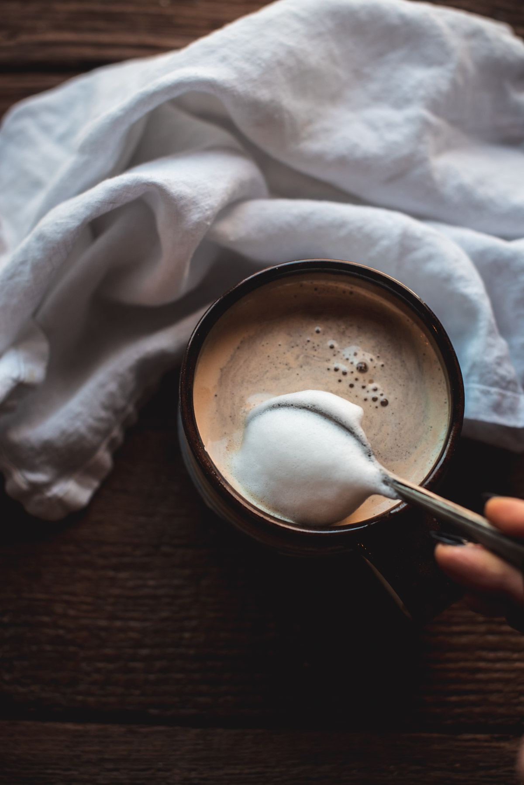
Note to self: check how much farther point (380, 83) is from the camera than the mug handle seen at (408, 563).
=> by 0.071 m
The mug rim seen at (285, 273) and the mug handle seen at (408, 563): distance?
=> ~0.108 m
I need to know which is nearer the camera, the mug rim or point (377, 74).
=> The mug rim is the nearer one.
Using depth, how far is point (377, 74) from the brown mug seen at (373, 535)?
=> My estimate is 0.193 m.
